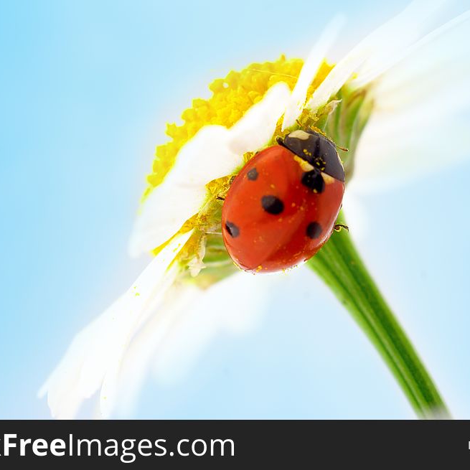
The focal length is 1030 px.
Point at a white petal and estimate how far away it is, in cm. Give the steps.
Location: (109, 339)
Edge pixels: (53, 416), (191, 231)
Apparent size = sqrt((191 - 53)**2 + (416 - 231)**2) = 231 px
Physical size ~ 1.0 cm
Depth = focal length * physical size / apparent size = 1030 * 1.0 / 231 = 4.5 cm
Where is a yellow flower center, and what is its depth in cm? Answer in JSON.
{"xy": [227, 105], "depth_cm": 4.7}
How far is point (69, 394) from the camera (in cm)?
4.5
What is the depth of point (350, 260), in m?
0.046
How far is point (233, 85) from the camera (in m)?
0.049
